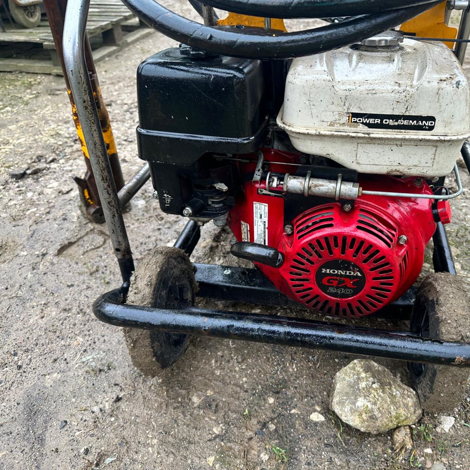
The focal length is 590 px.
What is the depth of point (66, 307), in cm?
143.6
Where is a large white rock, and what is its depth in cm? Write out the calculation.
Pixel: (373, 398)
Edge pixels: (333, 382), (419, 416)
Span in the image = sqrt((419 - 333)^2 + (416 - 382)^2) = 92 px
True span: about 18.0 cm
Depth = focal length * true span / span in the image = 590 * 18.0 / 92 = 115.4 cm
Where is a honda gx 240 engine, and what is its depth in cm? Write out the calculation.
Pixel: (312, 159)
Edge pixels: (139, 124), (443, 187)
Span in the image = sqrt((443 - 139)^2 + (187 - 124)^2) = 310 px
True span: about 53.5 cm
Depth = focal length * true span / span in the image = 590 * 53.5 / 310 = 101.8 cm
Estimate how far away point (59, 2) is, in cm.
141.9
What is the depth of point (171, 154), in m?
1.008
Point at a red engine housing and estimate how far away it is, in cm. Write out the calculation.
Pixel: (340, 241)
Edge pixels: (231, 226), (422, 252)
Span in the image = sqrt((422 - 231)^2 + (252 - 226)^2) = 193 px
True span: about 36.0 cm
Depth = focal length * true span / span in the image = 590 * 36.0 / 193 = 110.1 cm
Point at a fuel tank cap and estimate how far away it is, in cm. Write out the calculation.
Pixel: (383, 39)
Edge pixels: (359, 43), (403, 36)
Span in the image = sqrt((403 - 359)^2 + (43 - 36)^2) = 45 px
True span: about 7.6 cm
Depth = focal length * true span / span in the image = 590 * 7.6 / 45 = 99.6 cm
